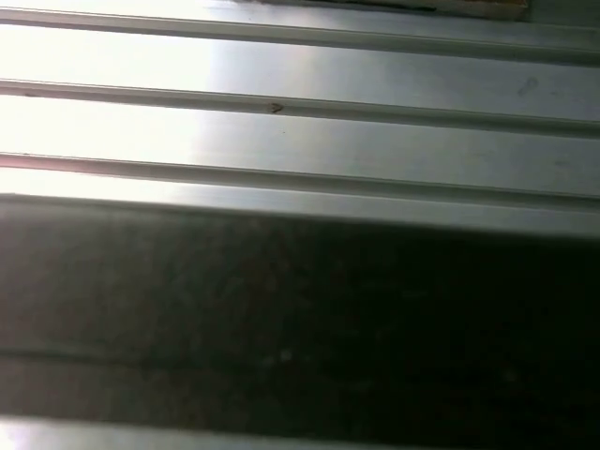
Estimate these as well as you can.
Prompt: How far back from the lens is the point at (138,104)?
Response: 197 millimetres

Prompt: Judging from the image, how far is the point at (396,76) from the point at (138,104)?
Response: 138 millimetres

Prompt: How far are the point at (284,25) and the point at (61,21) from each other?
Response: 124 millimetres

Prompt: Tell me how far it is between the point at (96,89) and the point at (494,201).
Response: 217 millimetres

